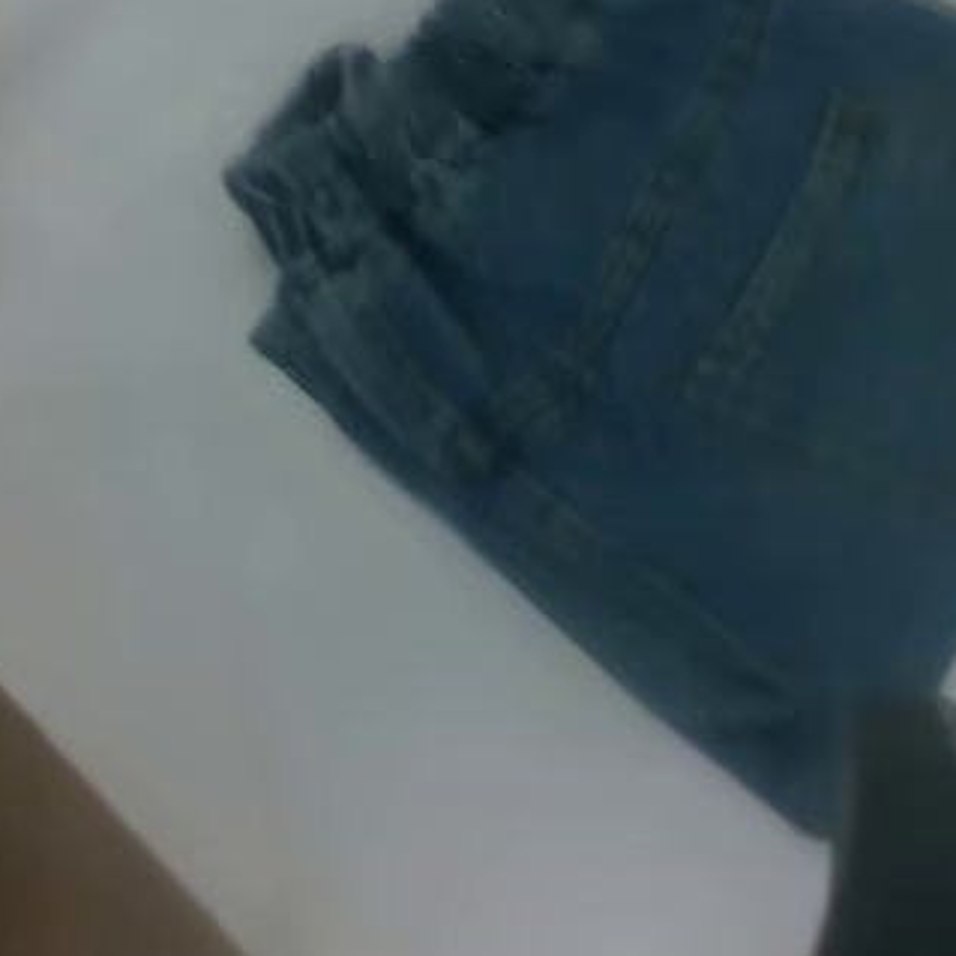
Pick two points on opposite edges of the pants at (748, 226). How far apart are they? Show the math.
Real span ≈ 24.9 cm
Edge pixels: (484, 557), (929, 0)
Span in the image = √((929 - 484)² + (557 - 0)²) = 713 px
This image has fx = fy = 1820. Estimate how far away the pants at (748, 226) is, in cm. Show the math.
Depth = focal length · real span / span in the image = 1820 · 24.9 / 713 = 63.6 cm
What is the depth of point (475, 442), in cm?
57.6
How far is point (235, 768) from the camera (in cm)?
56.0
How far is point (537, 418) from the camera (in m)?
0.581
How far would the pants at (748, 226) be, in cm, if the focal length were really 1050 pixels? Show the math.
Depth = focal length · real span / span in the image = 1050 · 24.9 / 713 = 36.7 cm
